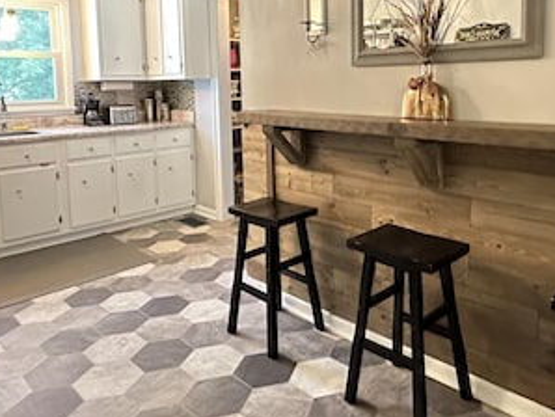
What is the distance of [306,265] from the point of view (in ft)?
8.40

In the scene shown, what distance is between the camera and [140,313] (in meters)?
3.02

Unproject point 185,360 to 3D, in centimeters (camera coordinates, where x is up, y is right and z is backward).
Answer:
(-70, -43, -254)

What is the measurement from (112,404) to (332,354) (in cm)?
99

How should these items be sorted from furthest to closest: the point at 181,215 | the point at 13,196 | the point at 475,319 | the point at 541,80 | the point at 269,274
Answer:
the point at 181,215 > the point at 13,196 > the point at 269,274 > the point at 475,319 > the point at 541,80

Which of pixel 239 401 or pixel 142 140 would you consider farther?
pixel 142 140

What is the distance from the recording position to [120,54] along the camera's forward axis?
4588mm

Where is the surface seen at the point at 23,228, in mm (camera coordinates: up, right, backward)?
(-107, -1948, -3992)

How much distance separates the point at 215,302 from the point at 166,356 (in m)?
0.58

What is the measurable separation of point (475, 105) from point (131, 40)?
373cm

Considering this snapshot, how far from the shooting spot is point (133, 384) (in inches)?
93.7

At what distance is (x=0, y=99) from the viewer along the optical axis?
428cm

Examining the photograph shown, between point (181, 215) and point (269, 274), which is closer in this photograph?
point (269, 274)

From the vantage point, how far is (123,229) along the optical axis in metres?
4.59

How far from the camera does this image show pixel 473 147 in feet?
6.26

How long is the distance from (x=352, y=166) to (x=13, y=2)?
3.63m

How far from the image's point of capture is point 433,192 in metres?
2.10

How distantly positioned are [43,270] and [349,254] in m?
2.33

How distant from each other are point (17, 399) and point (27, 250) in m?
2.05

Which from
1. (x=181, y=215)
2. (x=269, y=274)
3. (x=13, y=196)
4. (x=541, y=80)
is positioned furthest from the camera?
(x=181, y=215)

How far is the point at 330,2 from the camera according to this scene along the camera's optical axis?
2.33 meters

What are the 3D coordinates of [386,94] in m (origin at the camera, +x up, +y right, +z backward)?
(0.54, 0.51, -2.20)

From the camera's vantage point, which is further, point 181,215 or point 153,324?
point 181,215
